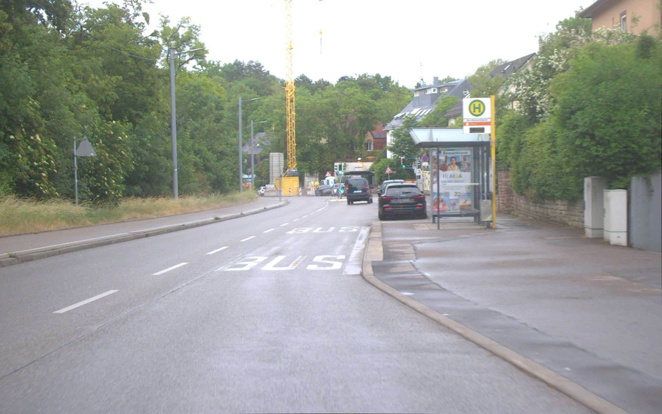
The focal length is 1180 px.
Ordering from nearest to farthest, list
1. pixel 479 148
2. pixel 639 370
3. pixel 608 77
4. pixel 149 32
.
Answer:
1. pixel 639 370
2. pixel 608 77
3. pixel 479 148
4. pixel 149 32

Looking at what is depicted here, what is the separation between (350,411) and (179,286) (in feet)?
30.3

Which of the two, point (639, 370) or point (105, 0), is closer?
point (639, 370)

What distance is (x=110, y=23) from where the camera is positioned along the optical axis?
70099mm

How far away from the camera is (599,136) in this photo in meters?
23.4

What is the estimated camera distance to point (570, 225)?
96.2 feet

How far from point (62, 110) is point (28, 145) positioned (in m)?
3.83

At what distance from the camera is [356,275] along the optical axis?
61.6 ft

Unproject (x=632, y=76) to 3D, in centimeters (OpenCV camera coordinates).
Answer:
(599, -246, 2326)

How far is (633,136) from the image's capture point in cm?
2299

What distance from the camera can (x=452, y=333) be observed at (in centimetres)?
1173

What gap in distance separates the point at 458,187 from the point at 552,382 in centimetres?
2755

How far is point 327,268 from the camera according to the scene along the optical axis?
19897mm

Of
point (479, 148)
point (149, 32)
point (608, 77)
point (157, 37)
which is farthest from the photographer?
point (157, 37)

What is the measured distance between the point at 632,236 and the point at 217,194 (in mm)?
52436

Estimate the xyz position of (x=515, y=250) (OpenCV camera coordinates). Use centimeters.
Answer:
(334, 84, 2114)

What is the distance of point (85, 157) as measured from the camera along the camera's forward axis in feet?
139

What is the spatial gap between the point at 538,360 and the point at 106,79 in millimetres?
51472

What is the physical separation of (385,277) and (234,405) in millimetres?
9860

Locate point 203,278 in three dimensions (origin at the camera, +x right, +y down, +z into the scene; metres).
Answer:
(-1.94, 1.16, 18.24)

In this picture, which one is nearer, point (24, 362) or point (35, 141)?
point (24, 362)

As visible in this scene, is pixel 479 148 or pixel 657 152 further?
pixel 479 148

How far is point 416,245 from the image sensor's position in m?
23.0
